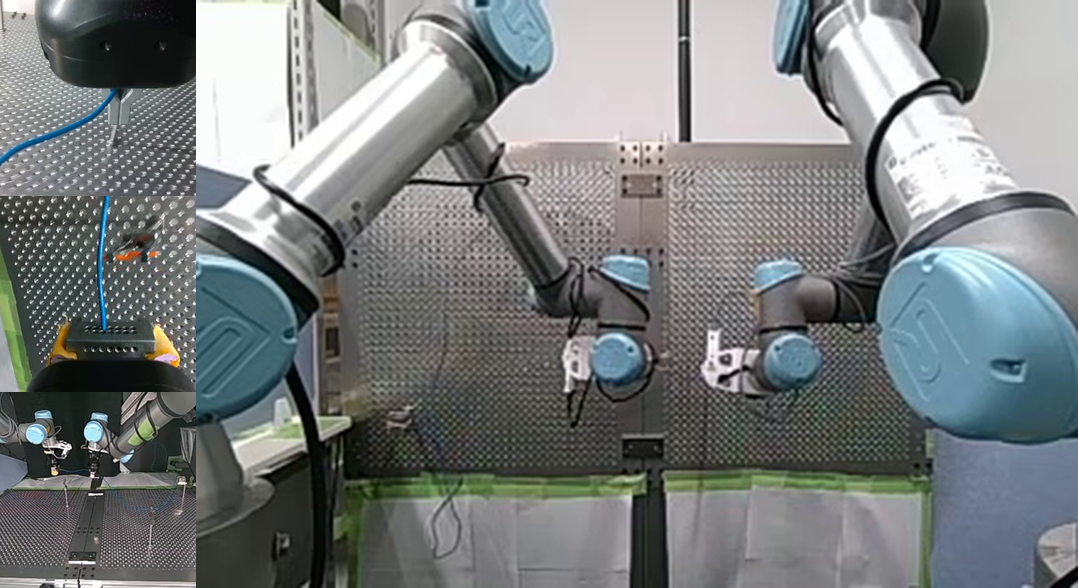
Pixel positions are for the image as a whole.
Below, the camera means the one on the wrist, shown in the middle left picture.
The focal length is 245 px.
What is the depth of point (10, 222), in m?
0.38
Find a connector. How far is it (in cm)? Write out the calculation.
Pixel: (112, 345)
Edges: (67, 338), (154, 339)
Size in the image = √((154 - 67)² + (339 - 338)²) = 87 px
True size ≈ 4.0 cm
Distance = focal length · true size / size in the image = 245 · 4.0 / 87 = 11.3 cm
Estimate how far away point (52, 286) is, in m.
0.41
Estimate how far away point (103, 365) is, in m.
0.08
